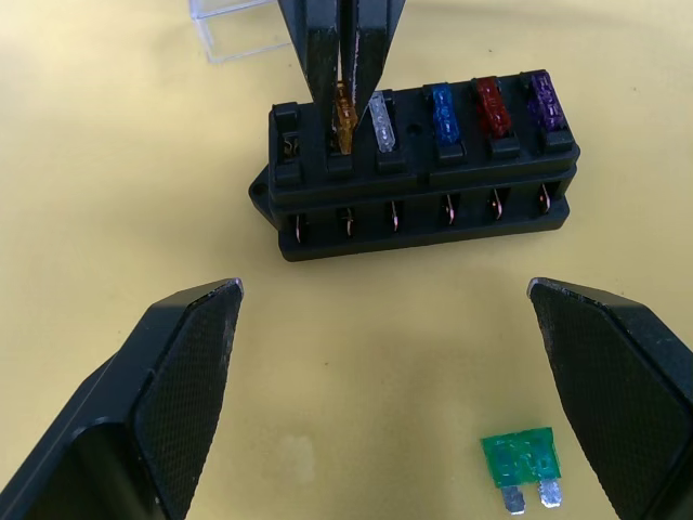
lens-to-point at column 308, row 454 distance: 4.7 inches
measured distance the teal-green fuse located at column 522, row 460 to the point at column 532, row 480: 0.2 inches
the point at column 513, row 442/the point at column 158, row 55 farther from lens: The point at column 158, row 55
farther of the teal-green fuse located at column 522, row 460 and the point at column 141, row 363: The teal-green fuse located at column 522, row 460
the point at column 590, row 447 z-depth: 3.1 inches
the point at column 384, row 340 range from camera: 5.2 inches
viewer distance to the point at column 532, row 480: 4.2 inches
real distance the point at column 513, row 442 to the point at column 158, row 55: 8.5 inches
